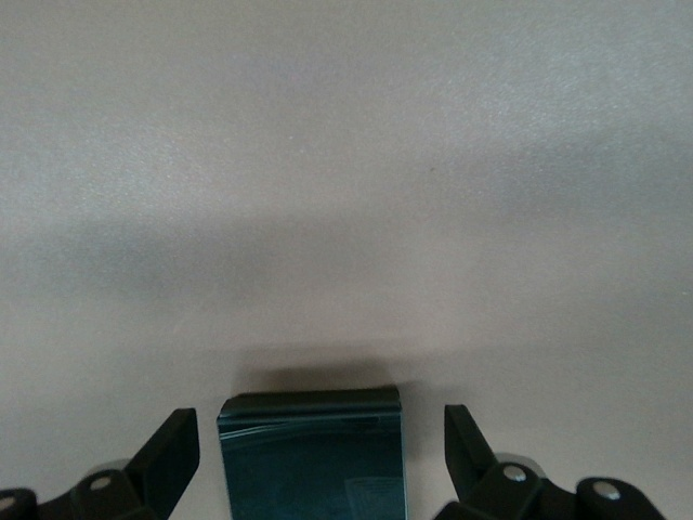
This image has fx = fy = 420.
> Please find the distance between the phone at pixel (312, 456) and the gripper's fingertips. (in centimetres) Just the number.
1.6
